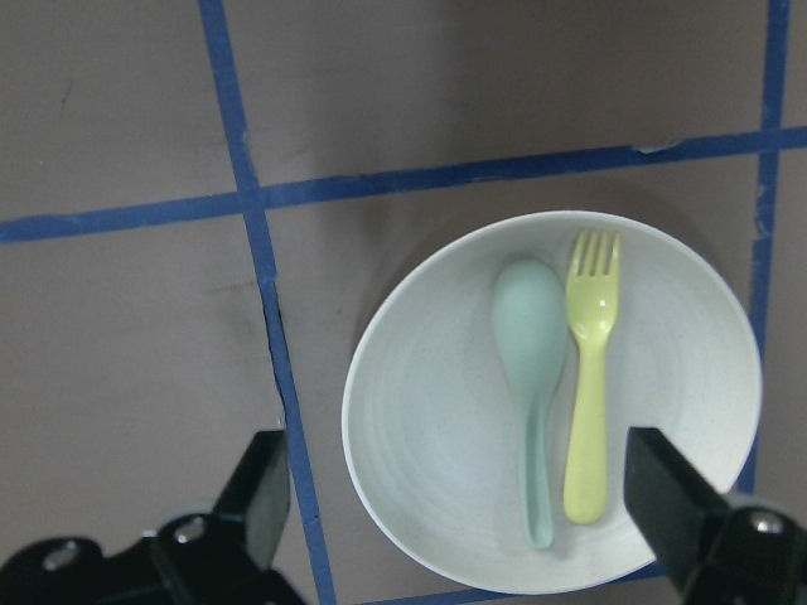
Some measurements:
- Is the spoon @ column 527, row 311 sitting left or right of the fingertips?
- To reach the spoon, the hand has to go right.
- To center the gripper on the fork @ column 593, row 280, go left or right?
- The side of the gripper that the fork is on is the right.
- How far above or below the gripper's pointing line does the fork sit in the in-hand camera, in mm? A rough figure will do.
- Looking through the wrist camera, the vertical separation between the gripper's forward line and the fork is 25 mm up.
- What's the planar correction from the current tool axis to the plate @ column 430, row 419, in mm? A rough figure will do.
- To center the plate @ column 430, row 419 on the tool axis, the gripper moves 6 mm to the left and 47 mm down.
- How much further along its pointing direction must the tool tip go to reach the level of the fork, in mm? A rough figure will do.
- Depth-wise, along the approach, the fork lies in front of the fingers by 115 mm.
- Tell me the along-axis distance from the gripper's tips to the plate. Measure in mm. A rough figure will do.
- Counting only the direction the gripper points, the plate is ahead of the jaw tips by 126 mm.
